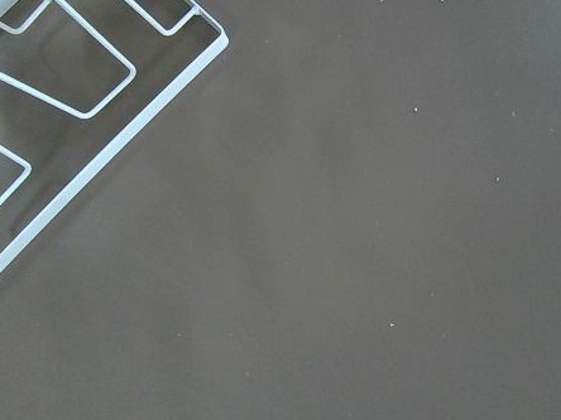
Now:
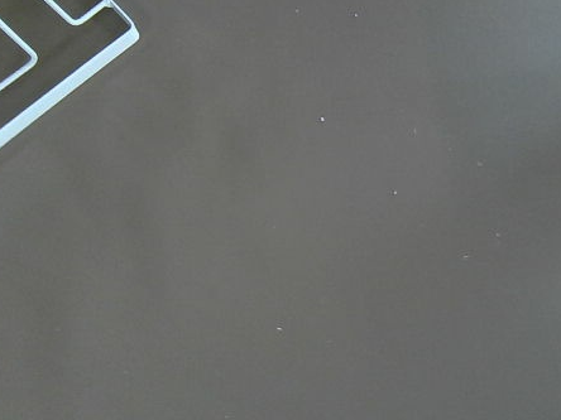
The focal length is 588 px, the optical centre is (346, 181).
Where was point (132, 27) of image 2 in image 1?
[221, 33]
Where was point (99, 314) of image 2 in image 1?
[215, 317]
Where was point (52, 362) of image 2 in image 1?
[175, 365]
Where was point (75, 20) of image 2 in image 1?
[167, 31]
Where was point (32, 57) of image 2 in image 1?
[131, 71]
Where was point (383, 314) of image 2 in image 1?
[495, 305]
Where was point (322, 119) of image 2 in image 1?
[416, 109]
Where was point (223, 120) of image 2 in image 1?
[317, 118]
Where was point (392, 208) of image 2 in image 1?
[496, 196]
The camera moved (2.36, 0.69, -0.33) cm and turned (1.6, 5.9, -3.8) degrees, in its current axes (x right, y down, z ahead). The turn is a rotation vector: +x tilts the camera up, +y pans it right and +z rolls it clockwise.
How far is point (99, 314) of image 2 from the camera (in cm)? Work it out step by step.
Same point in image 1: (215, 317)
Lens distortion: small
With the camera's turn undone = (215, 317) rotated by (-1.6, -5.9, 3.8) degrees = (139, 327)
Disparity in x = 139 − 99 = 40 px
Pixels from centre = 139 − 346 = -207 px
Depth = (focal length × move right − pixels from centre × move ahead) ÷ disparity = (588 × 2.36 − (-207) × (-0.33)) ÷ 40 = (1387.68 − 68.31) ÷ 40 = 1319.37 ÷ 40 = 33.0 cm
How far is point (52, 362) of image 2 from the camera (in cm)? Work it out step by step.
Same point in image 1: (175, 365)
Lens distortion: small
With the camera's turn undone = (175, 365) rotated by (-1.6, -5.9, 3.8) degrees = (92, 376)
Disparity in x = 92 − 52 = 40 px
Pixels from centre = 92 − 346 = -254 px
Depth = (focal length × move right − pixels from centre × move ahead) ÷ disparity = (588 × 2.36 − (-254) × (-0.33)) ÷ 40 = (1387.68 − 83.82) ÷ 40 = 1303.86 ÷ 40 = 32.6 cm
